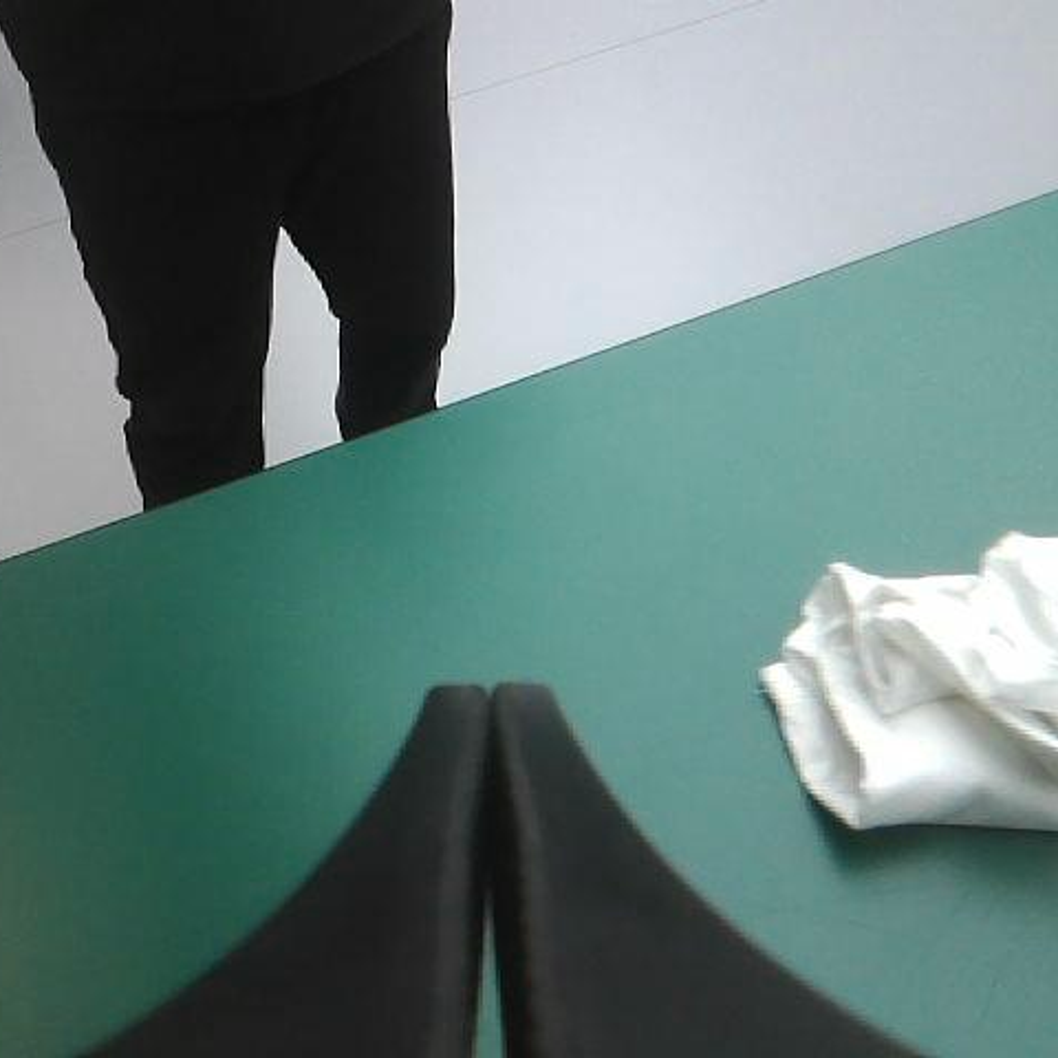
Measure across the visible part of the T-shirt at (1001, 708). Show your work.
Physical span ≈ 12.4 cm
Opposite edges: (977, 574), (1023, 828)
Span in the image = sqrt((1023 - 977)^2 + (828 - 574)^2) = 258 px
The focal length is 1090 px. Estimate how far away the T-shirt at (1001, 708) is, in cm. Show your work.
Depth = focal length * physical span / span in the image = 1090 * 12.4 / 258 = 52.4 cm
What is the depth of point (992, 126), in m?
2.197
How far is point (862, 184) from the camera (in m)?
2.129
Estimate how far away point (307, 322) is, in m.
2.215
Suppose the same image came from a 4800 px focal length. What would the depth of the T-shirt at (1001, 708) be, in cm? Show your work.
Depth = focal length * physical span / span in the image = 4800 * 12.4 / 258 = 230.7 cm
